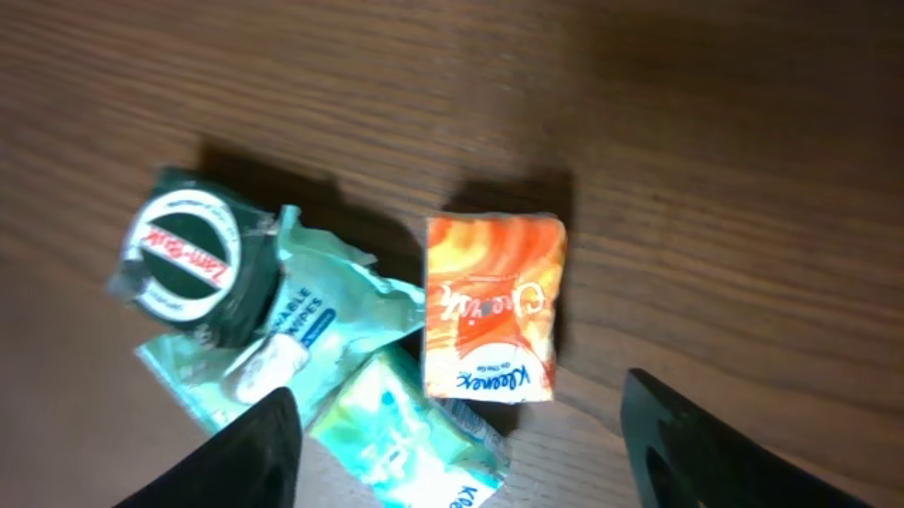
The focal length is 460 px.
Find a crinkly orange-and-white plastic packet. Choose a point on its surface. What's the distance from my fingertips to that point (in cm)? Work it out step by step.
Where the fingertips would meet: at (446, 420), depth ≈ 9.5 cm
Crinkly orange-and-white plastic packet: at (495, 253), depth ≈ 17.0 cm
Forward = object depth − fingertip depth = 17.0 − 9.5 = 7.5 cm
Right of the fingertips ≈ 1.8 cm
Down from the fingertips ≈ -3.4 cm
Straight-line distance = √(forward² + right² + down²) = √(7.5² + 1.8² + (-3.4)²) = 8.4 cm
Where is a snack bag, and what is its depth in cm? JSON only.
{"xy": [343, 311], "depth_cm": 17.8}
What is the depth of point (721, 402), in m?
0.191
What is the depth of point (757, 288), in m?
0.183
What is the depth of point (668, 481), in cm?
7.9
